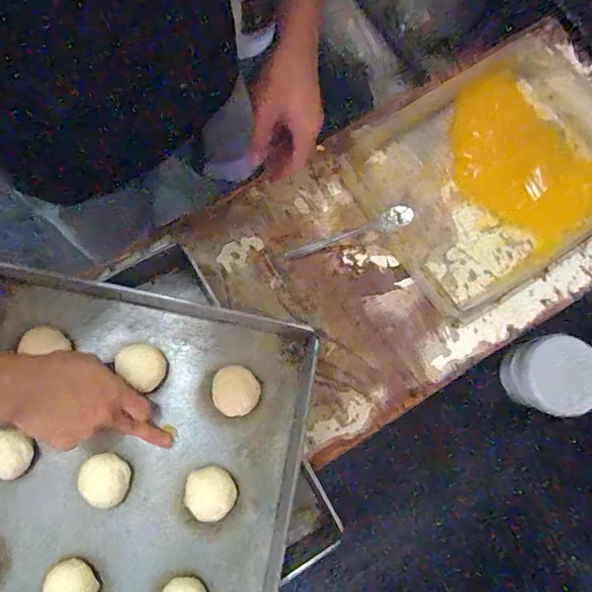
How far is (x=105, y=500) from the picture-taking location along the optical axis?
466 millimetres

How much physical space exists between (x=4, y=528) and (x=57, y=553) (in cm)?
6.6

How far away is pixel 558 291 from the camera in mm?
654

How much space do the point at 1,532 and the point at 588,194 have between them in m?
0.87

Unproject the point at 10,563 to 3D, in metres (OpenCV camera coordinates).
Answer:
(-0.315, 0.295, 0.455)

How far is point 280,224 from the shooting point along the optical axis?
2.094 ft

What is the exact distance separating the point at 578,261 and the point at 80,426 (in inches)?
27.54

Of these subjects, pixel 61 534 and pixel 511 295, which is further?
pixel 511 295

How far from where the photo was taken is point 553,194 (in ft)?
2.13

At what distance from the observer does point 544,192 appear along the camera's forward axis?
64.9cm

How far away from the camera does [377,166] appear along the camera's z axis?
681 millimetres

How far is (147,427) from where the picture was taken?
48.6 centimetres

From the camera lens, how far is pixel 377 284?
0.63 metres

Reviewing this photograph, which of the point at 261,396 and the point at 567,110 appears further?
the point at 567,110

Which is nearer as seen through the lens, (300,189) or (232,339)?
(232,339)

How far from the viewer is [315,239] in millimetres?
639

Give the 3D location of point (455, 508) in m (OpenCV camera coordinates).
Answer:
(0.202, 0.271, 0.571)

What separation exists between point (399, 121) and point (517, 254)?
0.27 m

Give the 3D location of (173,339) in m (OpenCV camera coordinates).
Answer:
(-0.152, 0.054, 0.525)

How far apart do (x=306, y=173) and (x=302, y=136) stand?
0.17 metres

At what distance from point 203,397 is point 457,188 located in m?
0.48
